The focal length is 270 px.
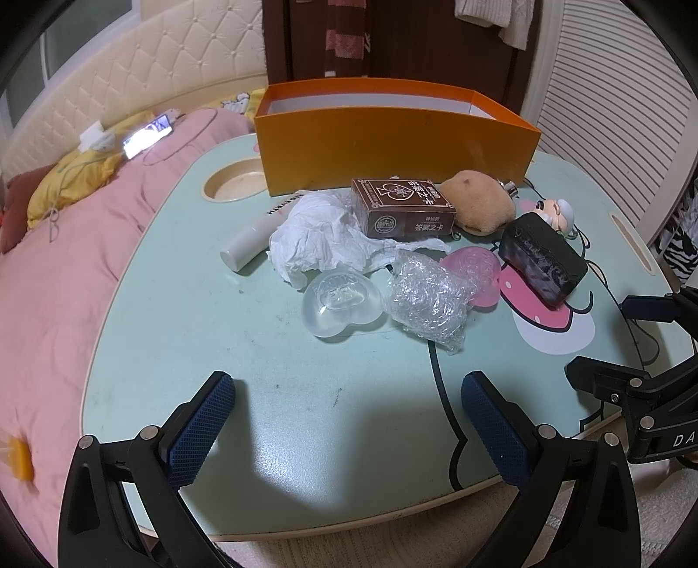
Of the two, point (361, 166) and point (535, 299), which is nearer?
point (535, 299)

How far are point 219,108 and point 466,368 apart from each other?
31.08 inches

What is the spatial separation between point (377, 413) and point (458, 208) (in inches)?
4.83

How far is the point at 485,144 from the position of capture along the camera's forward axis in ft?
0.567

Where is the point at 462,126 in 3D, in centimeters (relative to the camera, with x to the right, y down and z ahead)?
(8.5, -12.6, 15.7)

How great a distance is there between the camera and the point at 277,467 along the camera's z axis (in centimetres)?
9.0

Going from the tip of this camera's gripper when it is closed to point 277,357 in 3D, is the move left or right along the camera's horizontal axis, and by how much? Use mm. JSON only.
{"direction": "left", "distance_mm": 33}

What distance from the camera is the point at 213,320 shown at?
0.430 feet

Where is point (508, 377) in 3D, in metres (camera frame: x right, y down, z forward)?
(0.074, 0.037, 0.104)

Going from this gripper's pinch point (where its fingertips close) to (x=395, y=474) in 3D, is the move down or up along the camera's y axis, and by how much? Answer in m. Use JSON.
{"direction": "down", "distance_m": 0.036}

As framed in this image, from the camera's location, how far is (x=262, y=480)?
0.284 ft

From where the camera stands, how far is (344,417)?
0.342 ft

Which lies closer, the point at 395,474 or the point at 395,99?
the point at 395,474

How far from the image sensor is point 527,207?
0.646 feet

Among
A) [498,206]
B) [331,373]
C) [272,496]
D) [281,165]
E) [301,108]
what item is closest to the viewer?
[272,496]

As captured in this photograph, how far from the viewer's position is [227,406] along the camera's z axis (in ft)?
0.319

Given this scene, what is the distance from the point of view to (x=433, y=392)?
11.0cm

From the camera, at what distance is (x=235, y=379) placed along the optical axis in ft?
0.369

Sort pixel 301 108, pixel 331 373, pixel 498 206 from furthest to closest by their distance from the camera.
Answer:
1. pixel 301 108
2. pixel 498 206
3. pixel 331 373

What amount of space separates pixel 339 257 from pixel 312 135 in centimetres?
9.0

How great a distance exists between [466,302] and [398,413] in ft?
0.180

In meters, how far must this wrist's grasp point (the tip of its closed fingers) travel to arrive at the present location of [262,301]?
0.056

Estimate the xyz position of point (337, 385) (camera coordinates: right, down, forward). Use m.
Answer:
(-0.005, 0.039, 0.112)

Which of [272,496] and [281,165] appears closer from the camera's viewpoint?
[272,496]

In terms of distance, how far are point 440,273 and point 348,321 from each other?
47 millimetres

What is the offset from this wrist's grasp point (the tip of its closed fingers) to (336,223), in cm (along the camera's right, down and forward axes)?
(-0.6, -7.4, 1.0)

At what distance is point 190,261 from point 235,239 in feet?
0.135
